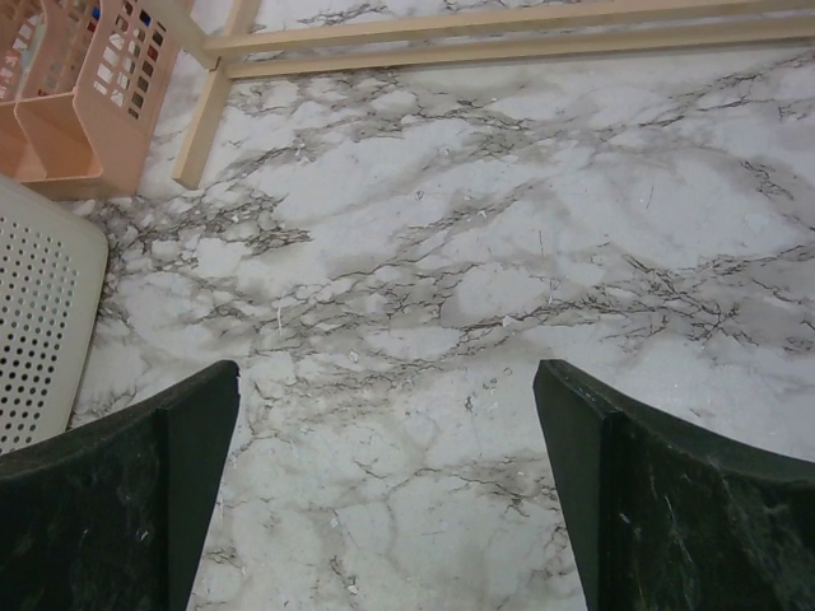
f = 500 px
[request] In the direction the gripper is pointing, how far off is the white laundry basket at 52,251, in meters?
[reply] 0.252 m
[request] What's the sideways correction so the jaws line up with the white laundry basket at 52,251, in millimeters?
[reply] Left by 315 mm
